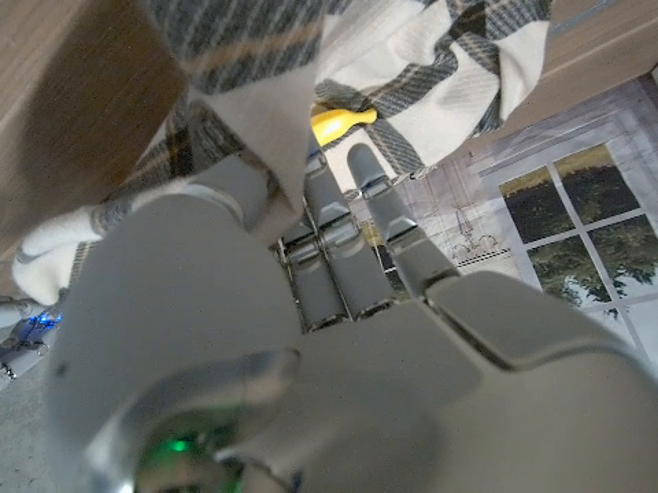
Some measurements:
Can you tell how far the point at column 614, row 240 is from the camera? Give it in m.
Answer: Roughly 0.570 m
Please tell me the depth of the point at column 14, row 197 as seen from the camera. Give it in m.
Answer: Roughly 0.379 m
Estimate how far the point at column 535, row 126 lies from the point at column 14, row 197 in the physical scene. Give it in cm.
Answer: Roughly 88.8 cm
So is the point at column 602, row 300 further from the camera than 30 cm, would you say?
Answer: Yes
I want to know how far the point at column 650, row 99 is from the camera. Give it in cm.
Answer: Roughly 58.7 cm
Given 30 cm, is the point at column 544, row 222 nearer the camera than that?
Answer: No
